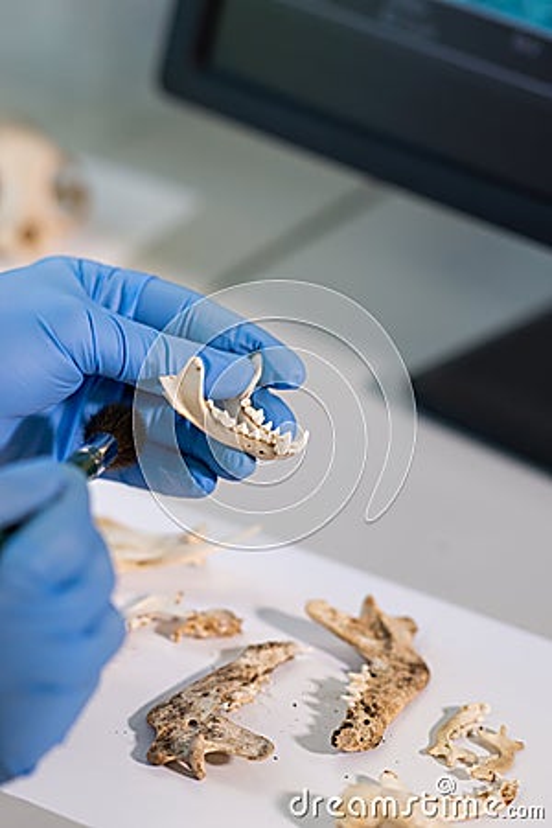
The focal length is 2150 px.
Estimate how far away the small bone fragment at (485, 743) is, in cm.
82.8
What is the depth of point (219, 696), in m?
0.815
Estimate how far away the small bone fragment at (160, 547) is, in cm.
93.1
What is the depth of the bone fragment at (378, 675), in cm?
86.0
